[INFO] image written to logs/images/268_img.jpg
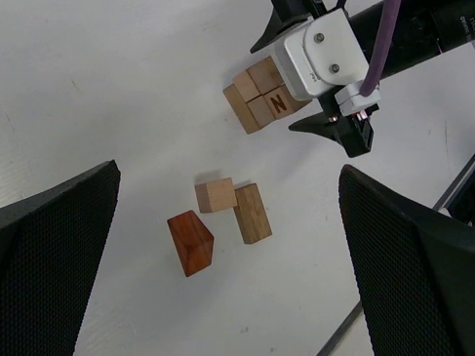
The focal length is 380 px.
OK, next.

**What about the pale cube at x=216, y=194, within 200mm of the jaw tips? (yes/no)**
no

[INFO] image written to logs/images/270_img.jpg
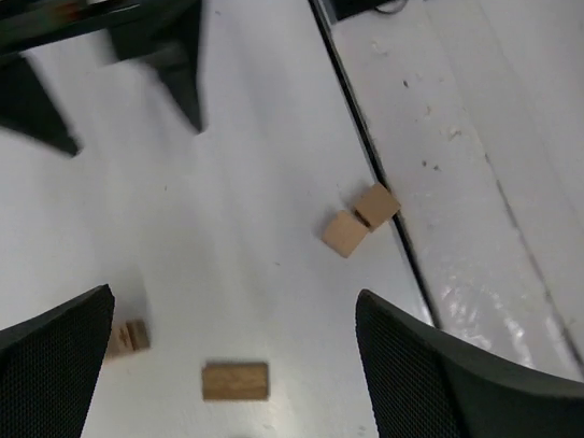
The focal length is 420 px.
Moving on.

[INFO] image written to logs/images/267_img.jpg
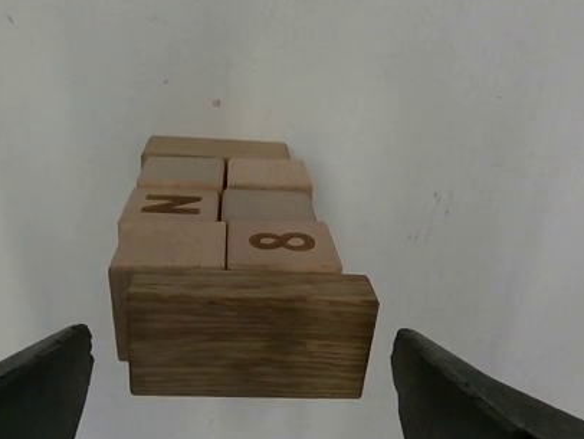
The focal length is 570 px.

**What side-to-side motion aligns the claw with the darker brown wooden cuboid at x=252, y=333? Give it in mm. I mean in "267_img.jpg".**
3mm right

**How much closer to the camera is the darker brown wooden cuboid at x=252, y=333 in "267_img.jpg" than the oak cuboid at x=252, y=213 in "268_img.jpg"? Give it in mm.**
274mm

